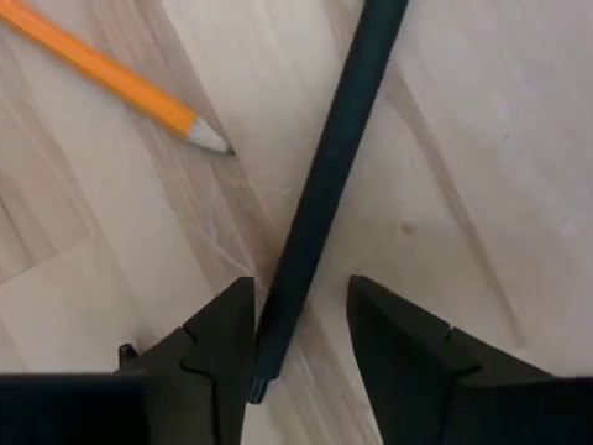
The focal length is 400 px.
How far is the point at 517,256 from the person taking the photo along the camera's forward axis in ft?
0.32

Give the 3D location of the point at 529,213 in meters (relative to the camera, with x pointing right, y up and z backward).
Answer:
(0.053, 0.002, -0.096)

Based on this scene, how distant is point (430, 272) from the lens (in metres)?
0.10

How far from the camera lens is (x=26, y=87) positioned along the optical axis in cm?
9.8

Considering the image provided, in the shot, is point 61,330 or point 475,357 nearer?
point 475,357

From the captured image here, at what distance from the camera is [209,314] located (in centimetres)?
7.8

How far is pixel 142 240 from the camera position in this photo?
10.2cm

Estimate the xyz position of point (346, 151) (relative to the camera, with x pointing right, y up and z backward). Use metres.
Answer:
(0.011, 0.016, -0.092)

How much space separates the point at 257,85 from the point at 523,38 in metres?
0.06

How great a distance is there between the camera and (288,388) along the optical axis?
10.6 centimetres

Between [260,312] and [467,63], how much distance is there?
0.08m

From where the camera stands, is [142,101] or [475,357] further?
[142,101]

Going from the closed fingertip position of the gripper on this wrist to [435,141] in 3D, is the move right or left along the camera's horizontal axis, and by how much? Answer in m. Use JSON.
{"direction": "right", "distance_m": 0.031}

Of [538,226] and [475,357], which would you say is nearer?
[475,357]

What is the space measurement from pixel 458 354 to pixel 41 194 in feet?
0.35

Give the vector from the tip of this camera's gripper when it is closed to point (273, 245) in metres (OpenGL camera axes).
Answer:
(-0.007, 0.014, 0.009)

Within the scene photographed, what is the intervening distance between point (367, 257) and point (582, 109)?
5.6cm

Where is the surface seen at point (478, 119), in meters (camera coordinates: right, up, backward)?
(0.041, 0.023, -0.093)

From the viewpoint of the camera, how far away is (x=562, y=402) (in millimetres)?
41

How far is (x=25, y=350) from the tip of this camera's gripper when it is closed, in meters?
0.08

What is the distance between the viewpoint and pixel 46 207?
103mm

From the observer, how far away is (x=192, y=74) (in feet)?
0.31

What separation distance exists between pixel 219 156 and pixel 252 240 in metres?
0.02

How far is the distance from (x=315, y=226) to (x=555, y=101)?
5.9 centimetres

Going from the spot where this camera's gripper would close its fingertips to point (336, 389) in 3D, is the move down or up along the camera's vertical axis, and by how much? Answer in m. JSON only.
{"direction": "down", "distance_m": 0.024}
